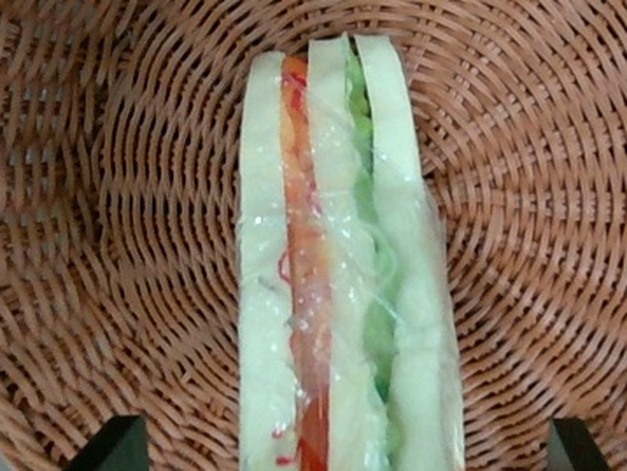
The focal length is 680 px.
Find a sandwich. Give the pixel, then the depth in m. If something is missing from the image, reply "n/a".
338,342, 0.16 m
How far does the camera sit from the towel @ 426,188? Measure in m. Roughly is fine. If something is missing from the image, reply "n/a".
n/a
